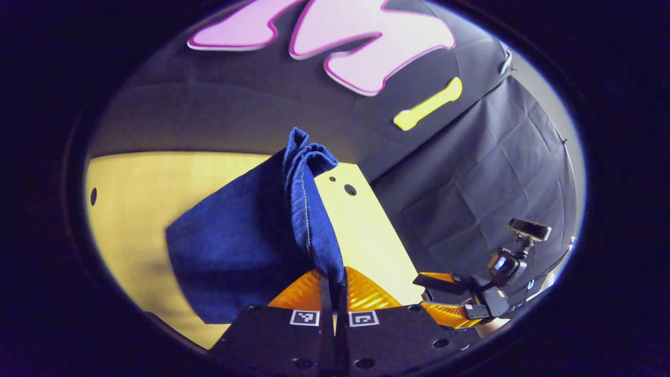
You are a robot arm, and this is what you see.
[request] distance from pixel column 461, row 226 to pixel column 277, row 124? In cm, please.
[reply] 92.8 cm
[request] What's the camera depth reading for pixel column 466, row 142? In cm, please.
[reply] 58.2 cm
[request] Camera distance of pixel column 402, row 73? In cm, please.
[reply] 23.6 cm
